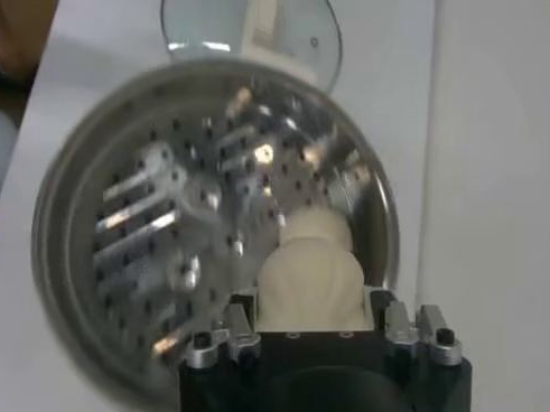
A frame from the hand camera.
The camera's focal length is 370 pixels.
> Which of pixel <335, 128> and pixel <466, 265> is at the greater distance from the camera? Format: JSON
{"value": "pixel <466, 265>"}
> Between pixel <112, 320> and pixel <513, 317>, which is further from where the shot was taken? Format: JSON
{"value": "pixel <513, 317>"}
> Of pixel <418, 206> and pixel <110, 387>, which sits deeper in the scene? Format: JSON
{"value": "pixel <418, 206>"}
